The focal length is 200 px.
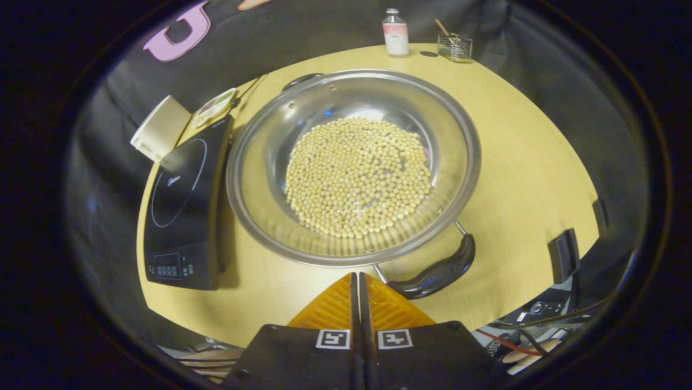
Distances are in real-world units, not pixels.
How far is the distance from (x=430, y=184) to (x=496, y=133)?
7.04 inches

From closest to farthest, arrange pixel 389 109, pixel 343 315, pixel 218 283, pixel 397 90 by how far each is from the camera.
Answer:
pixel 343 315, pixel 218 283, pixel 397 90, pixel 389 109

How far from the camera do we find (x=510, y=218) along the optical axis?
0.176 m

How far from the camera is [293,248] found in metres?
0.161

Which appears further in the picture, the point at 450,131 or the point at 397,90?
the point at 397,90

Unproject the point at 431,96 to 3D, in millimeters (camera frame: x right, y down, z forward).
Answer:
(103, -138, 192)

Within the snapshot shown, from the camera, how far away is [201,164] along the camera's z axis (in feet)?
0.830

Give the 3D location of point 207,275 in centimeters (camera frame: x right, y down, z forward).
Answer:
(-17.1, 10.9, 17.0)

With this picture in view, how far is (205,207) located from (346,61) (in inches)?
20.39

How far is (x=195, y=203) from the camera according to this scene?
0.716 feet

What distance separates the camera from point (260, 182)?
8.95 inches

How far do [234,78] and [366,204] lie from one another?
2.074 ft

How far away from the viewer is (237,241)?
0.781 ft

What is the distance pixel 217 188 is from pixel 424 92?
1.037ft

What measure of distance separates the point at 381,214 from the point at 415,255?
64mm

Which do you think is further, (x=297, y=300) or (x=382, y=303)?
(x=297, y=300)

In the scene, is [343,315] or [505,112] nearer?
[343,315]

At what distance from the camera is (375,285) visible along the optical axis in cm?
11.9

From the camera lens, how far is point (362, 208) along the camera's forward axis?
0.720 ft

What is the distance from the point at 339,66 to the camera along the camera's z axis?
0.409 metres

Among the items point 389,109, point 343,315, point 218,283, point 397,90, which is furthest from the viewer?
point 389,109

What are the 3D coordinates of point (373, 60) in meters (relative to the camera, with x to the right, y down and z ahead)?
(0.066, -0.408, 0.395)

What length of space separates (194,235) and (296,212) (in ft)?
0.503
